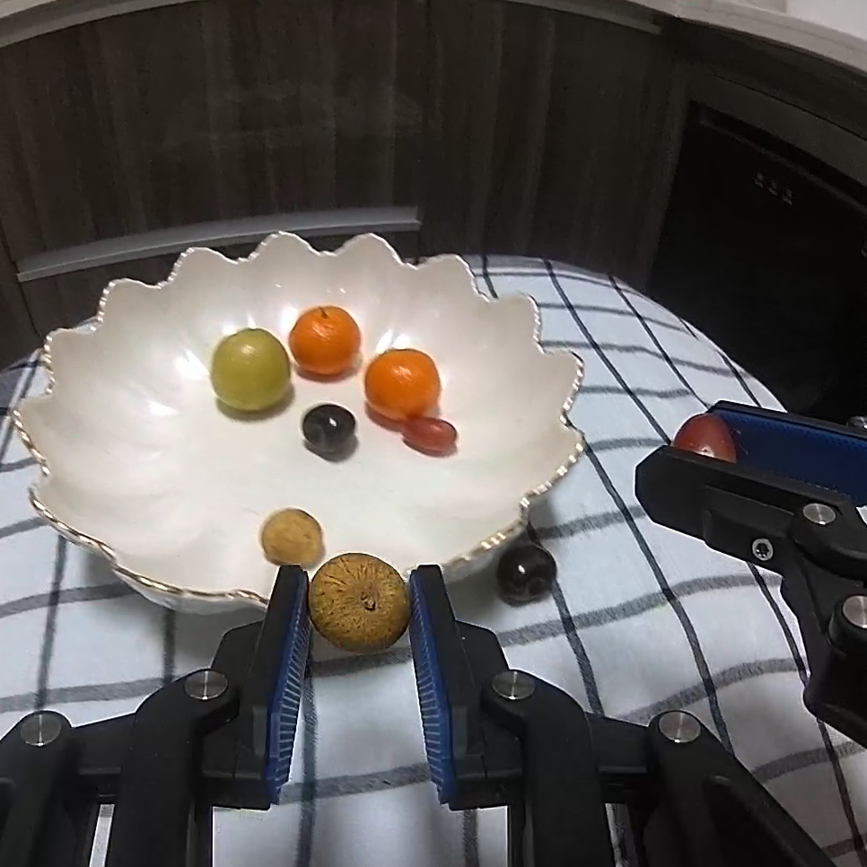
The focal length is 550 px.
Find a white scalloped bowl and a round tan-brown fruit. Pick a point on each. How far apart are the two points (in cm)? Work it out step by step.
White scalloped bowl: at (152, 477), depth ≈ 28.5 cm
Round tan-brown fruit: at (356, 594), depth ≈ 11.2 cm
Gap in the image plane ≈ 11.2 cm
Depth gap = 28.5 - 11.2 = 17.3 cm
Total distance = √(gap in the image plane² + depth gap²) = √(11.2² + 17.3²) = 20.6 cm
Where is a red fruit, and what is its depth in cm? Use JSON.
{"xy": [705, 433], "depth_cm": 12.0}
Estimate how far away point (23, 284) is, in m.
0.68
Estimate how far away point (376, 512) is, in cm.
27.5
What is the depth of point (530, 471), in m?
0.25
